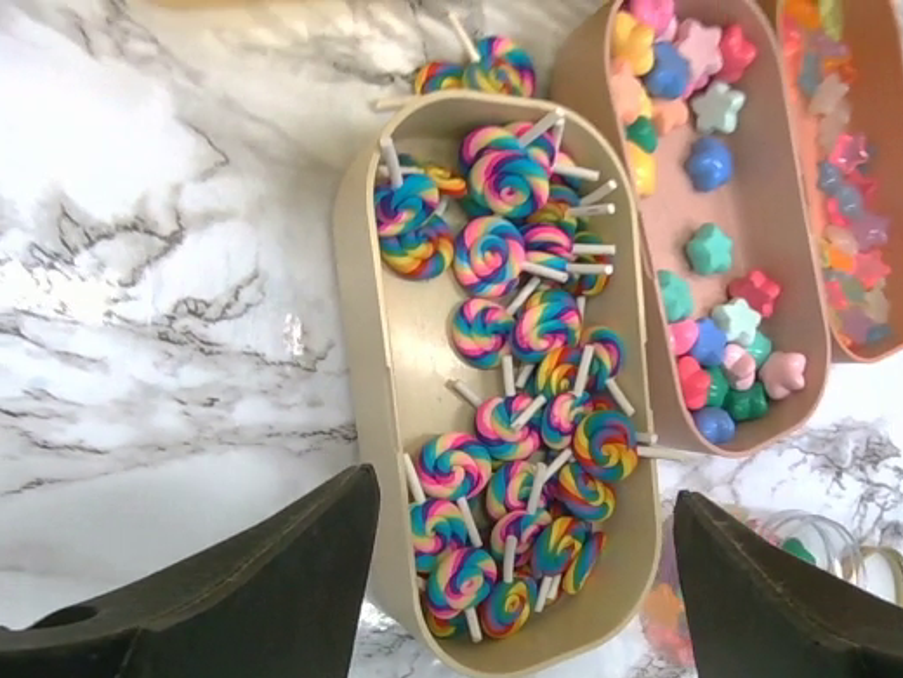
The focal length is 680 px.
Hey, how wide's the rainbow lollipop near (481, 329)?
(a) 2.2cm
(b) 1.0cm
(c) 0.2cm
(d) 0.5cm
a

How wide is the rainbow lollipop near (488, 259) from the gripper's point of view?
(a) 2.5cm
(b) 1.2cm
a

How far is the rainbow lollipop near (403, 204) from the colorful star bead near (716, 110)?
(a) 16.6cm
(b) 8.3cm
a

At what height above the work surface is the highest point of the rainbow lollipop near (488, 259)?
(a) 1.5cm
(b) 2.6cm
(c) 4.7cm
b

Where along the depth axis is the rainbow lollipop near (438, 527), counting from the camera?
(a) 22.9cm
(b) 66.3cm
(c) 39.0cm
a

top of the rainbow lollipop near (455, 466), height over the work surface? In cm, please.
2.1cm.

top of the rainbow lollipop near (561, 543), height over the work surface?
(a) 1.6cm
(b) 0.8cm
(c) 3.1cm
c

